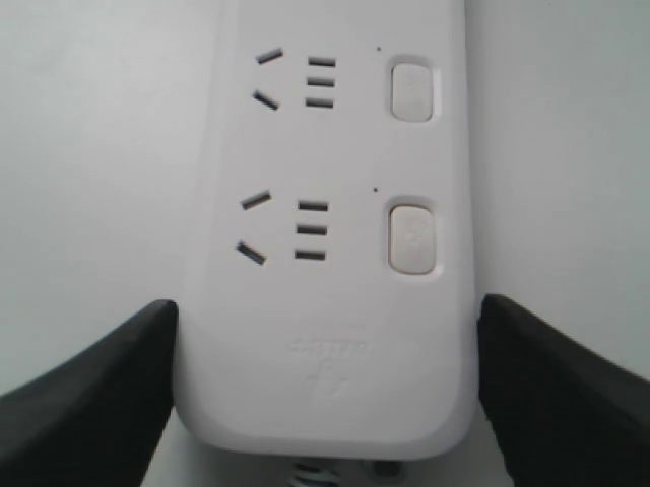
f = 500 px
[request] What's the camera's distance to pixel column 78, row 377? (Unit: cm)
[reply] I'd estimate 8.1 cm.
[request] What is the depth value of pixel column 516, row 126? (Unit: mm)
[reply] Roughly 166 mm.
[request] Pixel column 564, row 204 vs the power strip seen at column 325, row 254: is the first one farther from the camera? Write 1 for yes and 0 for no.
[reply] 1
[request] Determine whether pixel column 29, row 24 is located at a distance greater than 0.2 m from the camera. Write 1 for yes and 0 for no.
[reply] 0
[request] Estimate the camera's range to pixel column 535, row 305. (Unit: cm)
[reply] 14.9 cm from the camera.
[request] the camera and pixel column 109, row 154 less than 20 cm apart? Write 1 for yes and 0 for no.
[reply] 1
